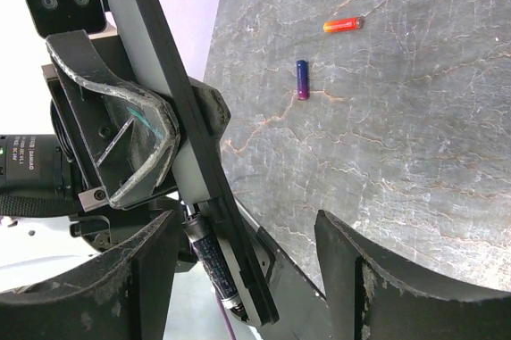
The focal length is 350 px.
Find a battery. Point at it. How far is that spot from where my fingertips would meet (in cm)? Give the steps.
Where the fingertips would meet: pixel (245, 218), depth ≈ 14.9 cm
Battery: pixel (202, 237), depth ≈ 14.6 cm
Ahead = object depth - fingertip depth = 14.6 - 14.9 = -0.3 cm
Right of the fingertips ≈ -1.8 cm
Down from the fingertips ≈ 0.8 cm
Straight-line distance = √(ahead² + right² + down²) = √((-0.3)² + (-1.8)² + 0.8²) = 2.0 cm
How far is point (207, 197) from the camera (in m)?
0.13
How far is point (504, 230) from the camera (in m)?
0.21
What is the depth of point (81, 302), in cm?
6.2
